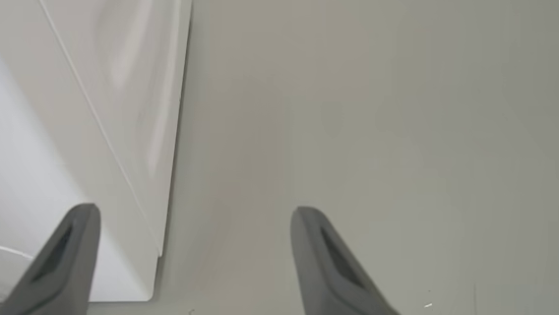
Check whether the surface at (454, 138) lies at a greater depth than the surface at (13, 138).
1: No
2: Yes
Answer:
2: Yes
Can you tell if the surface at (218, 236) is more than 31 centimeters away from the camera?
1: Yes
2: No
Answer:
1: Yes
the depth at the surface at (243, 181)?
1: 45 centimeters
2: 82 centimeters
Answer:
1: 45 centimeters
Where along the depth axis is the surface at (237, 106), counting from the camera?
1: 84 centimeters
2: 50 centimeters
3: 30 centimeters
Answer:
2: 50 centimeters
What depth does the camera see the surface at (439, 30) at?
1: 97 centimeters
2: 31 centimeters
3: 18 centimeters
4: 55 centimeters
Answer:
4: 55 centimeters
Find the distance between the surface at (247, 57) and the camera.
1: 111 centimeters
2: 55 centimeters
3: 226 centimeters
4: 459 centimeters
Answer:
2: 55 centimeters
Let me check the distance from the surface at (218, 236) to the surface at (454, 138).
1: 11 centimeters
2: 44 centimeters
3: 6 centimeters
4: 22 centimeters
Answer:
4: 22 centimeters
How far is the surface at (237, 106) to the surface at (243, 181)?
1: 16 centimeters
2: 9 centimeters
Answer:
2: 9 centimeters
